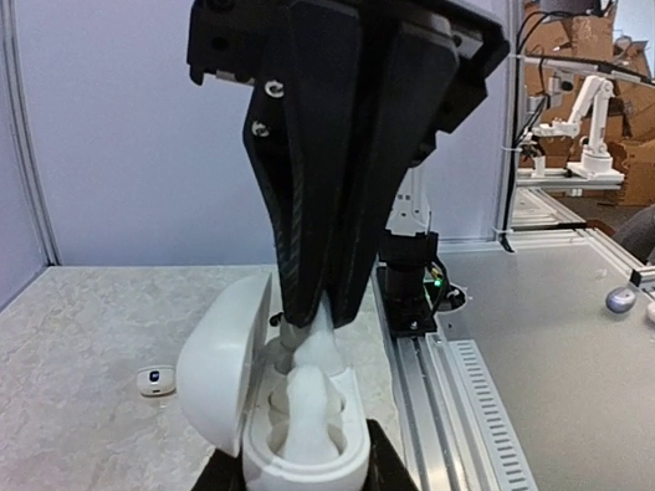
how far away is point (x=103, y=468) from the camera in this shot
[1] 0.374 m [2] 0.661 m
[1]
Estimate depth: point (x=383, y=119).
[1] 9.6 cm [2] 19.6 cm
[1]
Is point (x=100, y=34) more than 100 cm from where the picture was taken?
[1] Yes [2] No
[2]
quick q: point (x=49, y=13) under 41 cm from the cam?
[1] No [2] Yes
[1]
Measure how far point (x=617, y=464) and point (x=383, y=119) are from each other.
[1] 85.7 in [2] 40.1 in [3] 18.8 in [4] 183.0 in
[3]
